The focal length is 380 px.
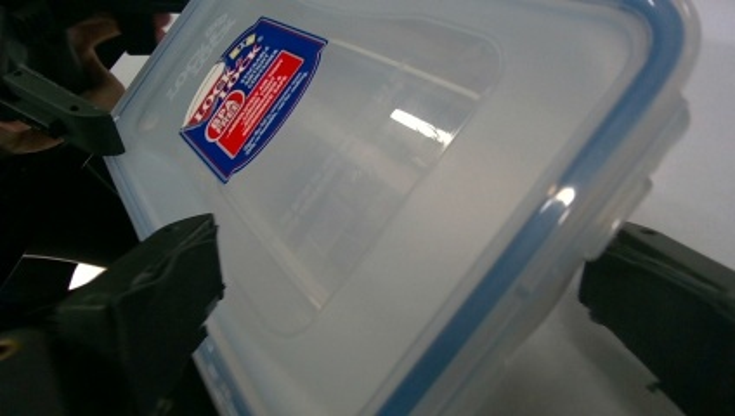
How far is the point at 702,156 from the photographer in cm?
11.2

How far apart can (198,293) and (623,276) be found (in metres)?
0.09

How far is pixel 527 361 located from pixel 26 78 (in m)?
0.22

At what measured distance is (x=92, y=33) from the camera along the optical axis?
214 millimetres

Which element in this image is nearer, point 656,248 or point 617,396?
point 656,248

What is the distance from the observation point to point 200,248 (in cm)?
7.8

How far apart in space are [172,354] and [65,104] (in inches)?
5.55

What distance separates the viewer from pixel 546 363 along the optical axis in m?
0.12

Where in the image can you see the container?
[390, 174]

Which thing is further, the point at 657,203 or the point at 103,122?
the point at 103,122

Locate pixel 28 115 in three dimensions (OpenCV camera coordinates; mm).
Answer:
(-142, -39, 157)

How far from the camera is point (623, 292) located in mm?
73

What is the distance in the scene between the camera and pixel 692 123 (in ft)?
0.38

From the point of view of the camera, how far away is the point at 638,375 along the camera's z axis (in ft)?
0.34

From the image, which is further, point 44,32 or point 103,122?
point 44,32

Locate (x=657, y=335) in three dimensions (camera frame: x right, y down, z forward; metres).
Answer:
(0.052, 0.023, 0.067)

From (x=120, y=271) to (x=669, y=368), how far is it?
0.10 m

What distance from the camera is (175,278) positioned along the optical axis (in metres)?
0.07
